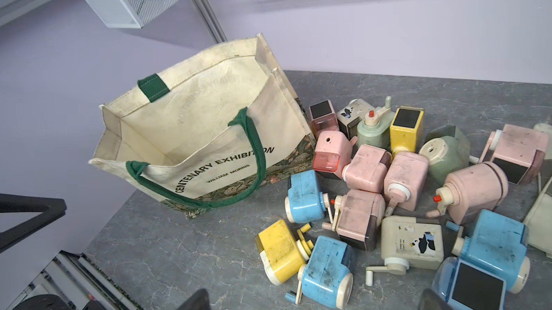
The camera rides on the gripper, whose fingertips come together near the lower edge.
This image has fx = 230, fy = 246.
Question: At what distance from the camera does the blue sharpener at (304,201) appear? A rough figure will do.
Answer: Maybe 415 millimeters.

Question: Would the gripper still be short of the yellow pencil sharpener at (408,120) after advancing 200 millimeters in the direction it points? Reply YES or NO.
Answer: YES

Question: Left/right offset of the blue sharpener at (304,201) with respect to the end effector? A rough figure will do.
Answer: It comes to 14 millimeters left.

Question: In gripper-forward terms, how far away is the green handle at (136,166) from the tips? A rough figure will do.
Answer: Still 221 millimeters.

Question: The green handle at (136,166) sits on which side of the fingers, left or right?
Answer: Left.

